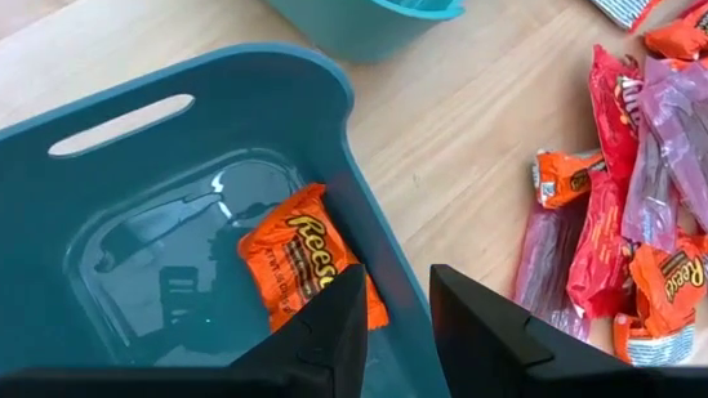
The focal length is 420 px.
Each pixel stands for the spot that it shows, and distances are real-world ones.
**Question:** Measure the point at (x=90, y=157) to the point at (x=27, y=226), straight line.
**Answer:** 38 mm.

**Question:** More than 70 mm between the camera and the point at (x=90, y=157)? Yes or no?
**Answer:** Yes.

**Question:** Give me the depth of the point at (x=703, y=70).
**Answer:** 258 mm.

**Question:** What distance separates the point at (x=27, y=226) from the camera?
**Answer:** 152 mm.

**Question:** Taking depth into account, what's the distance between the point at (x=703, y=70) and the point at (x=34, y=322)?
**Answer:** 374 mm.

**Question:** Using depth, how far is the point at (x=22, y=74) from the point at (x=35, y=57)?
**Answer:** 9 mm.

